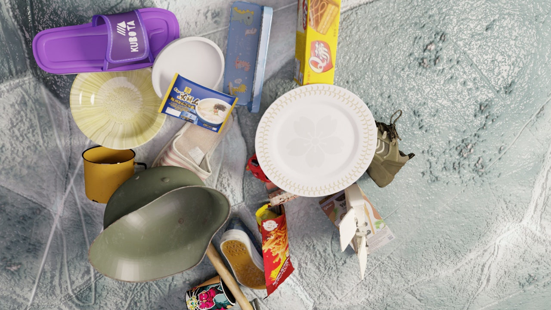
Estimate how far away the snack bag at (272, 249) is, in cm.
92.1
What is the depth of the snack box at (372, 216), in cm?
96.2
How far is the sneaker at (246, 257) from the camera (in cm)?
94.7
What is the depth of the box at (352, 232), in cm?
84.7
